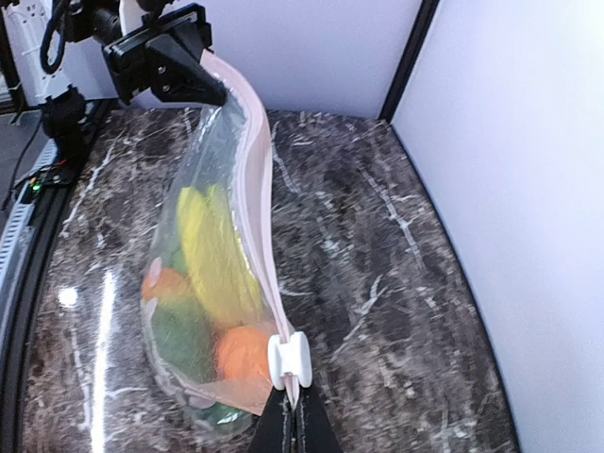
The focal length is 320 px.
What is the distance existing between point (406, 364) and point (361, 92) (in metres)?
0.673

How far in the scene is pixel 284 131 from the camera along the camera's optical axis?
2.285 feet

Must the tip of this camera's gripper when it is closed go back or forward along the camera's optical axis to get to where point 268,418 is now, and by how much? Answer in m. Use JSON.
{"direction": "back", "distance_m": 0.024}

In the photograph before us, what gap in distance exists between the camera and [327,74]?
29.25 inches

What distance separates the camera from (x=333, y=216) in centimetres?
56.5

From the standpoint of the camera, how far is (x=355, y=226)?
0.560 m

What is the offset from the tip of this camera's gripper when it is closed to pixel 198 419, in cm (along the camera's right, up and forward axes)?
(-11.4, -18.0, 23.9)

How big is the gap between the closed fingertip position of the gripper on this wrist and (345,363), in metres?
0.350

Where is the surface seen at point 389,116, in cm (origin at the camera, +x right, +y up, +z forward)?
(26.7, 30.6, 83.4)

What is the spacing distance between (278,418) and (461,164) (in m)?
0.633

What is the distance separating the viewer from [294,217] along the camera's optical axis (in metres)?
0.551

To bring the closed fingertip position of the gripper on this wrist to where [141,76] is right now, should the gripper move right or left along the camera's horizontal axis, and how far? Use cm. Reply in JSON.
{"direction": "left", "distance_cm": 12.9}

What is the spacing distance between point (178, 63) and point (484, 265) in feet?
1.843

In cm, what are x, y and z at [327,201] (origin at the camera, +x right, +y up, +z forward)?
(6.4, 4.7, 58.6)

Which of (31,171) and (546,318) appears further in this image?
(31,171)

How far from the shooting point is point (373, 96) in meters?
0.812

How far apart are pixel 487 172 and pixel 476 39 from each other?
0.887 ft

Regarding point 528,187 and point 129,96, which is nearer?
point 129,96

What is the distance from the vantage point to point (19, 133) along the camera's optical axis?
1.862 feet

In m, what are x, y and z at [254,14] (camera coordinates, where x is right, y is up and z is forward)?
(-0.084, 0.462, 0.596)

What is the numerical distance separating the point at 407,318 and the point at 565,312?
0.819 ft

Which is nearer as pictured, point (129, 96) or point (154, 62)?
point (154, 62)

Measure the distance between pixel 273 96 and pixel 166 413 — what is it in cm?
71.8

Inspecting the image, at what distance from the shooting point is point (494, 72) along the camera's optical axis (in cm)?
46.1

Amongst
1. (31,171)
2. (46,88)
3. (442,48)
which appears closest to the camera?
(46,88)

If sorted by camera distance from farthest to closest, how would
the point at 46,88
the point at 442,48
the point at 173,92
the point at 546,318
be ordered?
the point at 442,48 > the point at 46,88 > the point at 546,318 > the point at 173,92

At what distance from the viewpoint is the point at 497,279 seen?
0.478 meters
